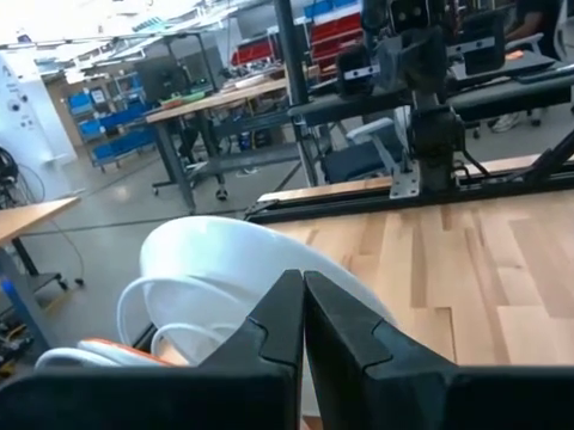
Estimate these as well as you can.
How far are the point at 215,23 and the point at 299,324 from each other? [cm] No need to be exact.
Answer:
483
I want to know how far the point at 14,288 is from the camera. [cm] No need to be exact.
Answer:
186
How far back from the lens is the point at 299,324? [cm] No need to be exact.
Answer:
7
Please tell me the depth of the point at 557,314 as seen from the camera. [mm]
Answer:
383
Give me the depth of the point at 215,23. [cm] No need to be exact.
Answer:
431
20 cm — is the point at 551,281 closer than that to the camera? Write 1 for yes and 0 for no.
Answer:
0
